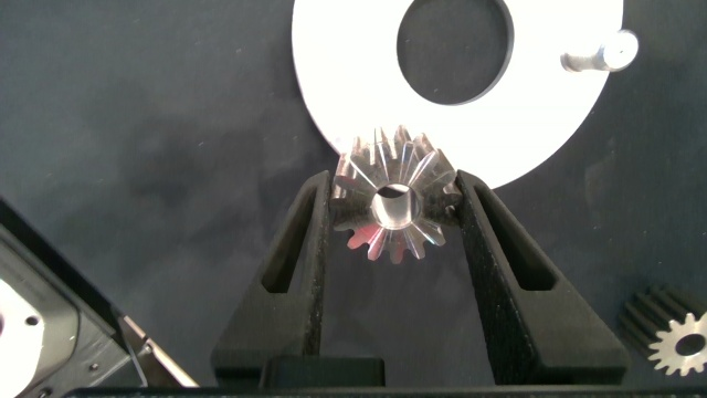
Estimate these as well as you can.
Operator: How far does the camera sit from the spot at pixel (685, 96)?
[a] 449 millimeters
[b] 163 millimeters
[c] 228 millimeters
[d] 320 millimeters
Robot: [b]
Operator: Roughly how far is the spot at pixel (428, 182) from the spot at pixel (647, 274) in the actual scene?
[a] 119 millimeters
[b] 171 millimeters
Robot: [b]
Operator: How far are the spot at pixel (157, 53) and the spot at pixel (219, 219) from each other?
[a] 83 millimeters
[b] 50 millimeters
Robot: [a]
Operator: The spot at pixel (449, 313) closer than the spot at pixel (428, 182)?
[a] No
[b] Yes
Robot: [a]
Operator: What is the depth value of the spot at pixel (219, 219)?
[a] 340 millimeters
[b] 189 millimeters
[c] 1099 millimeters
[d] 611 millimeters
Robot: [b]
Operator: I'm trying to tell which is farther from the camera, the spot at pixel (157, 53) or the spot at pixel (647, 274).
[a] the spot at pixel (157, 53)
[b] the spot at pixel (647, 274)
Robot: [b]
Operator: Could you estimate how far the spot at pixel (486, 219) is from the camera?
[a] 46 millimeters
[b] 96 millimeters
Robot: [b]
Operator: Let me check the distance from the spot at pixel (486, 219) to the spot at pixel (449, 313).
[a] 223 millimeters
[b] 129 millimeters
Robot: [b]
